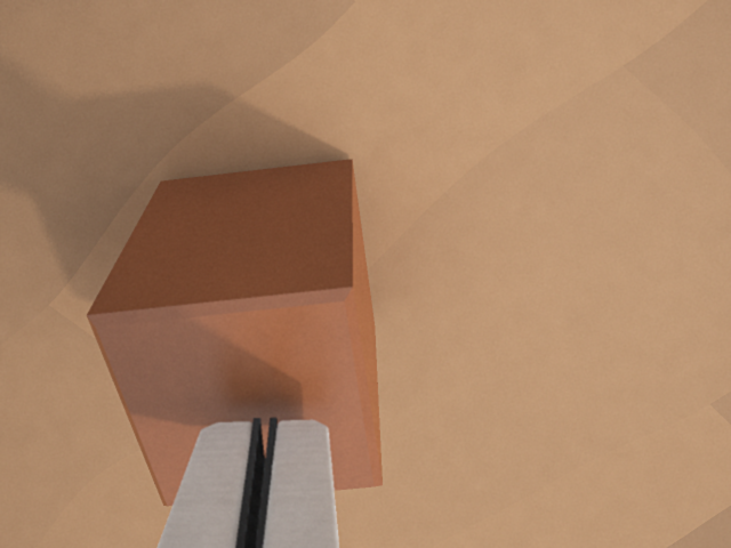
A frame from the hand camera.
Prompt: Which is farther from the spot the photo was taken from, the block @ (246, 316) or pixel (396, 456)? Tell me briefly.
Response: I'd go with pixel (396, 456).

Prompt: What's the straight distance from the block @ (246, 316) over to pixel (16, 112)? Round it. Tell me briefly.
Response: Best guess: 6 centimeters.

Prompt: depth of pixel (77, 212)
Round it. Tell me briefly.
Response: 12 centimeters, roughly.

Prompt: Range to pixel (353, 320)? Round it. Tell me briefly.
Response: Looks like 8 centimeters.

